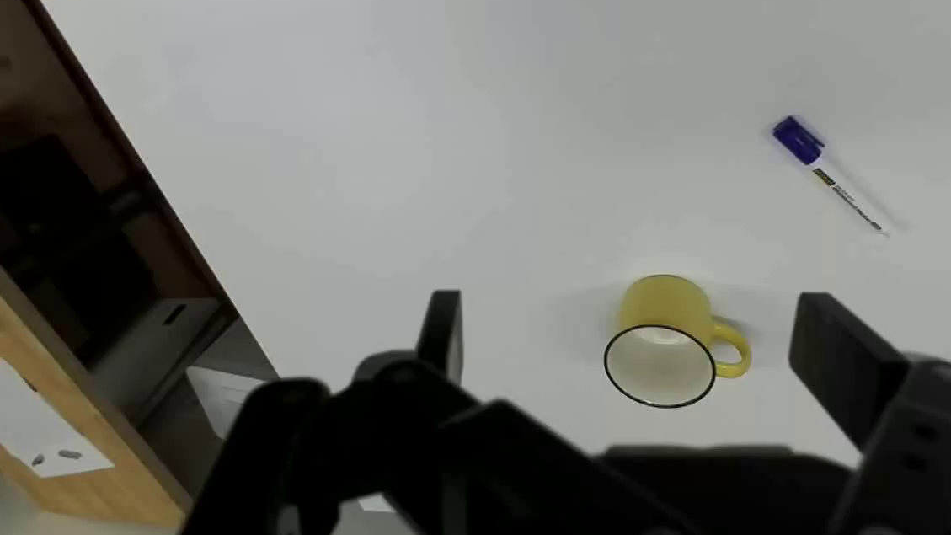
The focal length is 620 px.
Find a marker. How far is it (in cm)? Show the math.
Location: (794, 136)
Endpoints: (780, 122), (886, 224)
Size in pixels = √((886 − 780)² + (224 − 122)²) = 147 px
Physical size ≈ 11.9 cm
Depth = focal length × physical size ÷ size in pixels = 620 × 11.9 ÷ 147 = 50.2 cm
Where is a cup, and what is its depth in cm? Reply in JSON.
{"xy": [664, 368], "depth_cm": 60.6}
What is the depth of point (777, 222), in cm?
53.2
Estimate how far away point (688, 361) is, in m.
0.598
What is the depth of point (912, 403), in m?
0.100
